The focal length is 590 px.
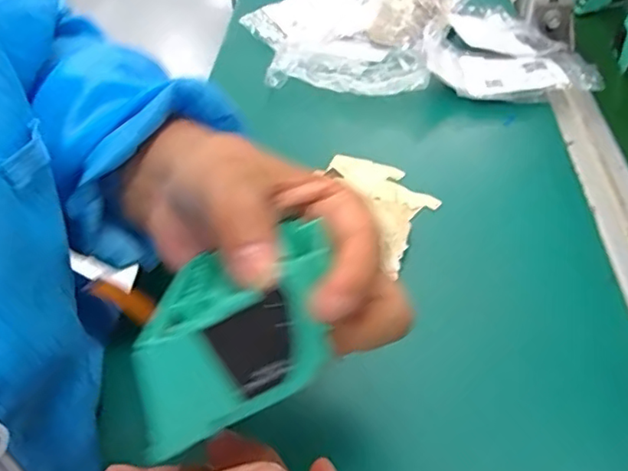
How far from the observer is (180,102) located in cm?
29.1

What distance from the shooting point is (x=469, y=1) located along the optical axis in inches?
22.49

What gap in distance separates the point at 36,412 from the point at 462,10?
0.504m

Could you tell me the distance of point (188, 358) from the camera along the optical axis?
0.194 meters

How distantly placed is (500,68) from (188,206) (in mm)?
346

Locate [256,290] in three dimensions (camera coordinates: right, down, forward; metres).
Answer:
(-0.017, 0.017, 0.189)

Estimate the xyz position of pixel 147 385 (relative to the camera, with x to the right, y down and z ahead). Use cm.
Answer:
(-5.2, 4.7, 19.7)

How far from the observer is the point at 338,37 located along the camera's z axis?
0.554m

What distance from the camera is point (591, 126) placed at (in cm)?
45.3

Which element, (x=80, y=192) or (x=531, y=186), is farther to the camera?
(x=531, y=186)

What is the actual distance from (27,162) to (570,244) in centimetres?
31.3

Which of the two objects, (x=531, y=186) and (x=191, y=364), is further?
(x=531, y=186)

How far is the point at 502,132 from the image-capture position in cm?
44.8

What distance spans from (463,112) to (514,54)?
0.104m

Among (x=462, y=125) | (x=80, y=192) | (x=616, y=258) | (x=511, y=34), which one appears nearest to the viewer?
(x=80, y=192)

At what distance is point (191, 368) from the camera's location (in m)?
0.195

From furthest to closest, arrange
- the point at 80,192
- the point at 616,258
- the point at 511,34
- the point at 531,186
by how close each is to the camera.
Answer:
the point at 511,34 > the point at 531,186 > the point at 616,258 > the point at 80,192

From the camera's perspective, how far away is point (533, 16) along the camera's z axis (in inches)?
20.84

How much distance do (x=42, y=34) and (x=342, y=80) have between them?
0.252 m

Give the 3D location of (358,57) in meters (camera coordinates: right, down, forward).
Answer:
(0.042, -0.168, 0.544)

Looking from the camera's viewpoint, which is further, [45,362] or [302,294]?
[45,362]

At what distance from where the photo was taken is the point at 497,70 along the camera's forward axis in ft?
1.614

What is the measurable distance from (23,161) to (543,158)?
0.339 meters
